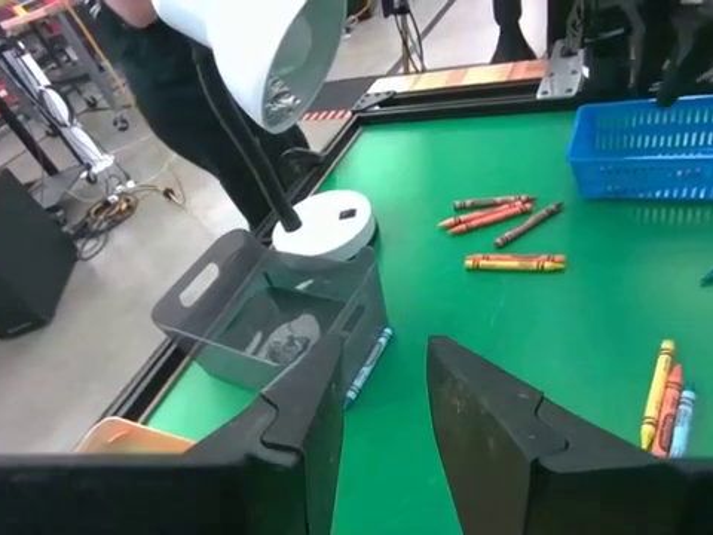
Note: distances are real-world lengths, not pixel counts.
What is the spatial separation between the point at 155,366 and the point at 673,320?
0.480 meters

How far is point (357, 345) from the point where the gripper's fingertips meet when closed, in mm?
309

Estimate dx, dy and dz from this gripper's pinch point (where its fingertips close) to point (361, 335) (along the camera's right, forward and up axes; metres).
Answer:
(-0.003, 0.308, -0.038)

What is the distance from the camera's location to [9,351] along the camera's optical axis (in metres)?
2.169

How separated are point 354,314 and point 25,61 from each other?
11.409ft

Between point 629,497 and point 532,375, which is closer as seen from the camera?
point 629,497

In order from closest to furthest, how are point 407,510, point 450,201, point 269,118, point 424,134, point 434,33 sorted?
point 407,510 < point 269,118 < point 450,201 < point 424,134 < point 434,33

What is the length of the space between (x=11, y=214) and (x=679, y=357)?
270.9 cm

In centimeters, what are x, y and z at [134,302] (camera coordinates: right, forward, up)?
(-102.2, 217.7, -16.1)

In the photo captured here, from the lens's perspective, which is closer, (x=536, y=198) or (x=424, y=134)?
(x=536, y=198)

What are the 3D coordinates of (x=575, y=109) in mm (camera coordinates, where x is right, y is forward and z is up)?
(291, 647, 210)

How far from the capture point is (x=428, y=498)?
33.7cm

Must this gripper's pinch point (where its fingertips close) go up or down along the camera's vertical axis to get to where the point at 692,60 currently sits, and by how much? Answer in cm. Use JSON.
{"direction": "up", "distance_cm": 17.5}

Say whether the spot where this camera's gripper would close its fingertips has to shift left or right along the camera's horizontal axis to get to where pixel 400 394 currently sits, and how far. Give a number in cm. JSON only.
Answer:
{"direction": "right", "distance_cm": 3.0}

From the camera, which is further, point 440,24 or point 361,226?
point 440,24

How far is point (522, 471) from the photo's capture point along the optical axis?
0.062 m

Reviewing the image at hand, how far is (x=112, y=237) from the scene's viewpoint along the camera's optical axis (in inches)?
107.51

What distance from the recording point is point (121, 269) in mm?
2427

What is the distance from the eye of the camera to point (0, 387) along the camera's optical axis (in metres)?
1.992

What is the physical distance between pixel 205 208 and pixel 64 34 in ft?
7.407

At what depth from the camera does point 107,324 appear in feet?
6.904

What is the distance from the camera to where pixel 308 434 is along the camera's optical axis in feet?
0.203

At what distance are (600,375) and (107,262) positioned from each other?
8.649 feet

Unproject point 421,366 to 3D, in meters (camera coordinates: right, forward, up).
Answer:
(0.056, 0.420, -0.086)

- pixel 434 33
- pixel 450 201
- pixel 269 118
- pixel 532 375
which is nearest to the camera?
pixel 532 375

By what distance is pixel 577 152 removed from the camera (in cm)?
51.6

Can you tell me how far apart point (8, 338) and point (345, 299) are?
7.979 feet
